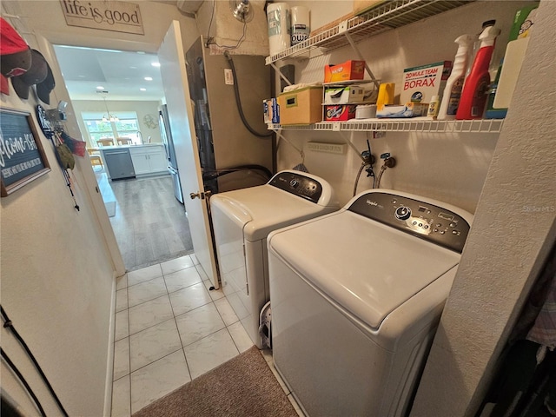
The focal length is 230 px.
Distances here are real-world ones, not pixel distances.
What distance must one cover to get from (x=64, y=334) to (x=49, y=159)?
3.07 feet

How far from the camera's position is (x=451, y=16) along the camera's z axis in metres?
0.92

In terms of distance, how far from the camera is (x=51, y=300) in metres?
0.92

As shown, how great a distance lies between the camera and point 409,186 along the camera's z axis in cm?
122

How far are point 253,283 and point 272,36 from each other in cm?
156

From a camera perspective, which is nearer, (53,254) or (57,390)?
(57,390)

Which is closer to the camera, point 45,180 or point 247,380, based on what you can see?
point 45,180

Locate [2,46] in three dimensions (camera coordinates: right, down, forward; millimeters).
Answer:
(-1018, -598, 848)

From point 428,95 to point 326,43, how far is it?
0.66 metres

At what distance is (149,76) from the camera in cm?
466

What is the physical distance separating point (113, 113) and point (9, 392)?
10012 mm

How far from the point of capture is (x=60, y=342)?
0.91 m

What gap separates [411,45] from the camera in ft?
3.51

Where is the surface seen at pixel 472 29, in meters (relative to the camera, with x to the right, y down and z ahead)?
(0.74, -0.68, 0.88)

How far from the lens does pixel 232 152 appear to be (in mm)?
1906

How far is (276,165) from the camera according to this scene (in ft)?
7.20

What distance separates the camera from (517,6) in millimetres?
766

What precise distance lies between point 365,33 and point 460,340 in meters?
1.35

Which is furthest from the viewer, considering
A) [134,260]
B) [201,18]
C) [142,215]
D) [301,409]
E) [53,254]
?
[142,215]

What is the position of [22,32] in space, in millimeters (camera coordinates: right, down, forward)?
(-1409, -969, 1266)

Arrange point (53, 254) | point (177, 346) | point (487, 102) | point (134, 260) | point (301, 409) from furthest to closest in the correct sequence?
point (134, 260) > point (177, 346) > point (301, 409) > point (53, 254) > point (487, 102)

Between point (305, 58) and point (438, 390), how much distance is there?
1.92 metres

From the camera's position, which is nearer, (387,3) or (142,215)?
(387,3)
